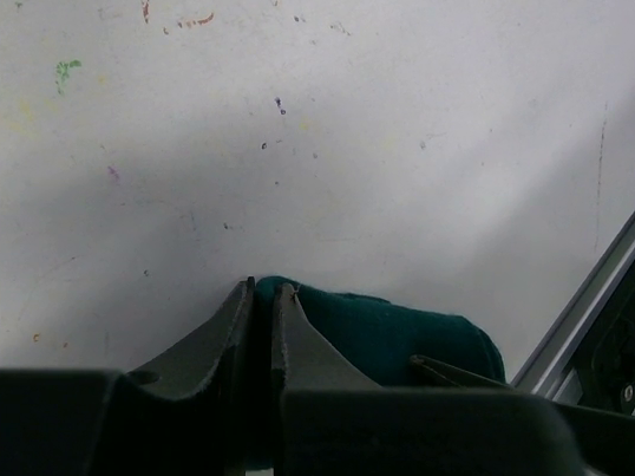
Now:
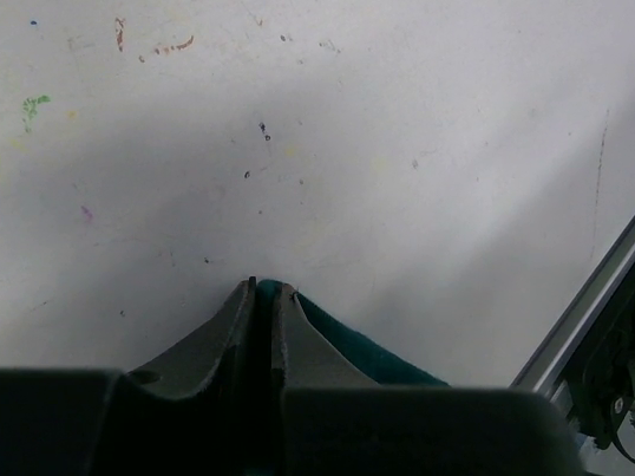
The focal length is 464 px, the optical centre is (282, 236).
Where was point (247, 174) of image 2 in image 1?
[264, 145]
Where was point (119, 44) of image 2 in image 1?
[145, 16]
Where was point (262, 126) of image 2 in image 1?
[278, 101]
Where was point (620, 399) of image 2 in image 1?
[629, 387]
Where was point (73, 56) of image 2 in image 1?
[103, 25]
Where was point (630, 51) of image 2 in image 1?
[626, 49]
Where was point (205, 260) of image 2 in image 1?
[225, 226]
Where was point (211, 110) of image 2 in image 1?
[230, 83]
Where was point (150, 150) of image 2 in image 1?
[173, 117]
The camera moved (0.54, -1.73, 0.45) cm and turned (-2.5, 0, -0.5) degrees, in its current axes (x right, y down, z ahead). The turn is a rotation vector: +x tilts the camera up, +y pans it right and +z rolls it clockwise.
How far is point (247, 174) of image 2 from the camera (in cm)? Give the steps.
Match in image 1: (264, 145)
Lens distortion: small
With the camera's turn undone = (264, 145) rotated by (2.5, 0, 0.5) degrees = (265, 124)
Parallax in y = 124 - 174 = -50 px
Pixels from centre = 124 - 236 = -112 px
Depth = (focal length × move down - pixels from centre × move ahead) / parallax = (464 × (-1.73) - (-112) × 0.45) / (-50) = (-802.72 - (-50.4)) / (-50) = -752.32 / (-50) = 15.0 cm
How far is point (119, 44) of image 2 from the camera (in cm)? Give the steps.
Match in image 1: (145, 16)
Lens distortion: small
With the camera's turn undone = (145, 16) rotated by (2.5, 0, 0.5) degrees = (144, -11)
Parallax in y = -11 - 44 = -55 px
Pixels from centre = -11 - 236 = -247 px
Depth = (focal length × move down - pixels from centre × move ahead) / parallax = (464 × (-1.73) - (-247) × 0.45) / (-55) = (-802.72 - (-111.15)) / (-55) = -691.57 / (-55) = 12.6 cm
